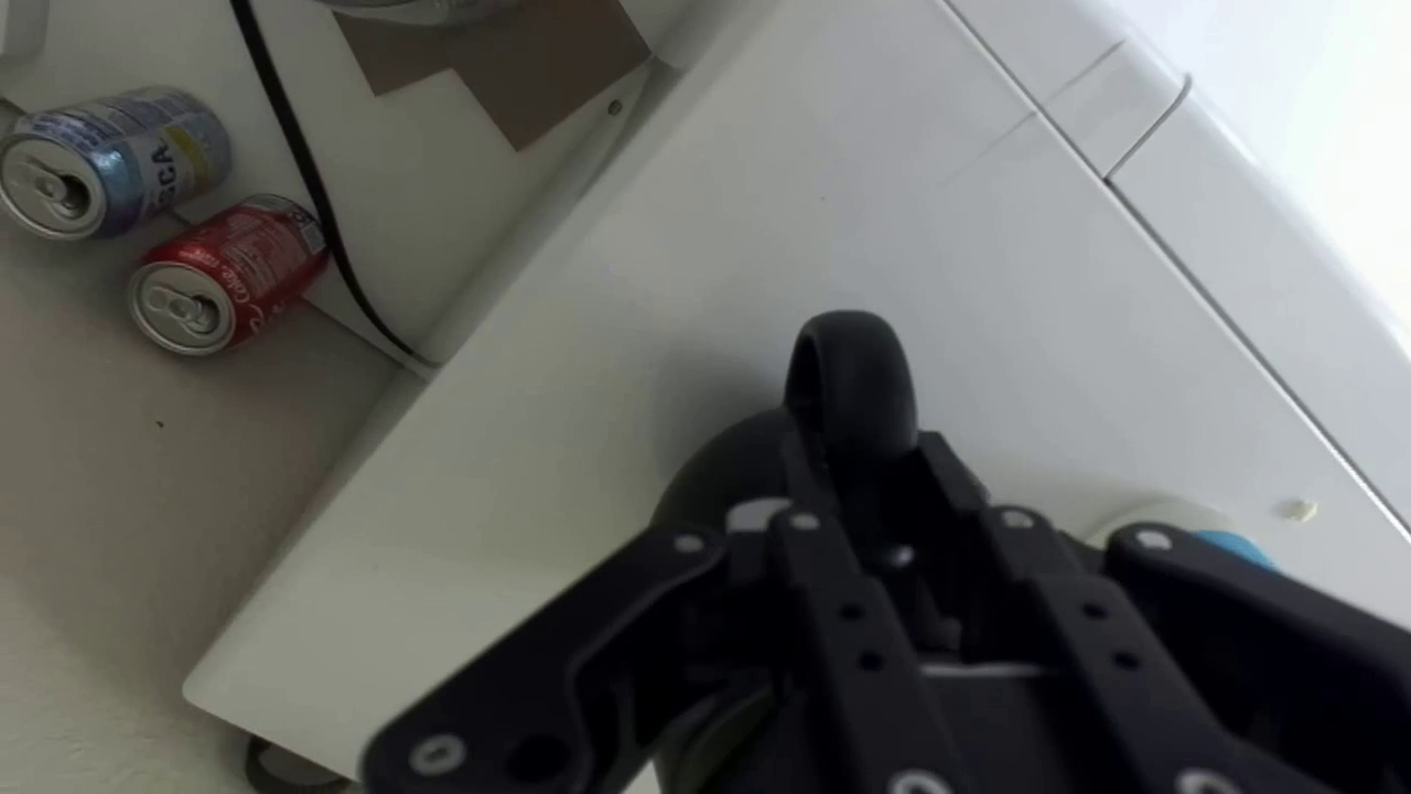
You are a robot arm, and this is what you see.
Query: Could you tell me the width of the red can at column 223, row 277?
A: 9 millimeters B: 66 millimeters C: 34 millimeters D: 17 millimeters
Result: B
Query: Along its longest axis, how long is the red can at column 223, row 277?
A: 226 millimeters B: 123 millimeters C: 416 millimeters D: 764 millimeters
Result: B
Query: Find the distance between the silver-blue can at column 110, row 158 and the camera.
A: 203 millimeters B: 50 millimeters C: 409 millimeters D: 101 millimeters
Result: C
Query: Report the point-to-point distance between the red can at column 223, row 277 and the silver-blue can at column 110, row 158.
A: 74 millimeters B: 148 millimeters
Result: A
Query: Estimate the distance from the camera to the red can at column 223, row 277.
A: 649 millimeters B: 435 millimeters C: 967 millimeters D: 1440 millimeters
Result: B
